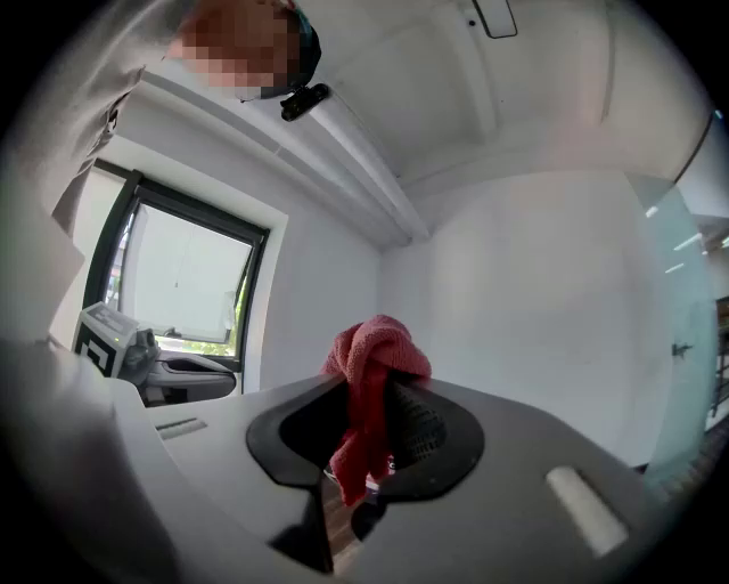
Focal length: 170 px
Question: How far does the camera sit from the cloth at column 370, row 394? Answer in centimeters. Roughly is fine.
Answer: 10 cm.

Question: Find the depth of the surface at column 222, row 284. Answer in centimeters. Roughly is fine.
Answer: 99 cm.

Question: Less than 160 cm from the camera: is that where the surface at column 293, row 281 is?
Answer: Yes.

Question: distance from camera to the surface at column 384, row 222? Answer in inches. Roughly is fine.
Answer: 52 in.

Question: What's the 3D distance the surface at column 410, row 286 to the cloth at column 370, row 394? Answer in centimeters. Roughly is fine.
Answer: 144 cm.

